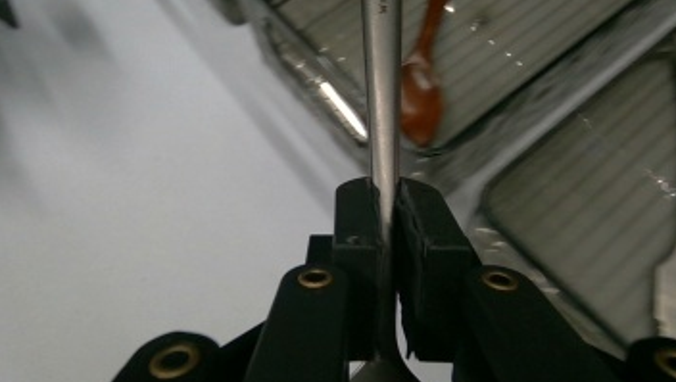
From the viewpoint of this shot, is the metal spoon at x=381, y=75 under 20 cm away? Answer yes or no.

Yes.

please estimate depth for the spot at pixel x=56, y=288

22.8 cm.

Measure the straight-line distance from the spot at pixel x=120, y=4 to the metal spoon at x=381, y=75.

30.2 cm.

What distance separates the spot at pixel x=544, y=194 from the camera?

22.2 cm.

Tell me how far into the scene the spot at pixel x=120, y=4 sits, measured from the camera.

30.7 cm.

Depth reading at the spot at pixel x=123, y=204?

24.3 cm.

